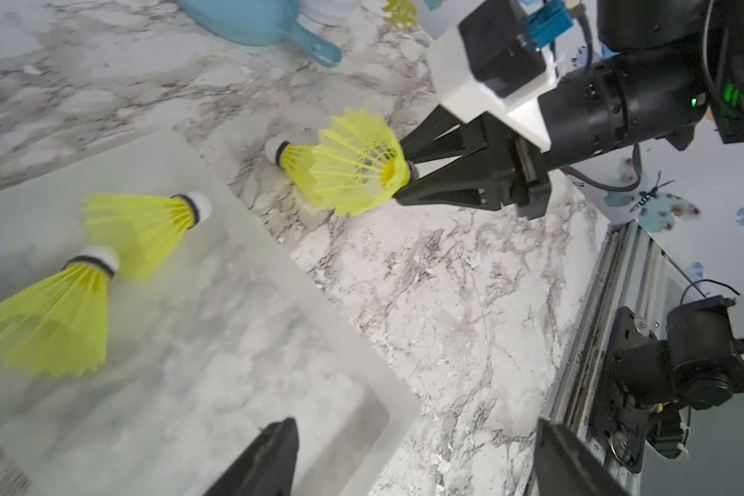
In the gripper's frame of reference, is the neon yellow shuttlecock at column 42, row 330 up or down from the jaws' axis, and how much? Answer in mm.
Move the gripper 63 mm down.
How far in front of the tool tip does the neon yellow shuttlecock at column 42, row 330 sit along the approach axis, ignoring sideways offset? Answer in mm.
Around 109 mm to go.
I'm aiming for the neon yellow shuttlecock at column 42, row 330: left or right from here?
Looks like left.
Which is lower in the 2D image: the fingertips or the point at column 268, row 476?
In the 2D image, the point at column 268, row 476 appears lower than the fingertips.
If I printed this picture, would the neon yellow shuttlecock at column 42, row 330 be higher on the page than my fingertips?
Yes.
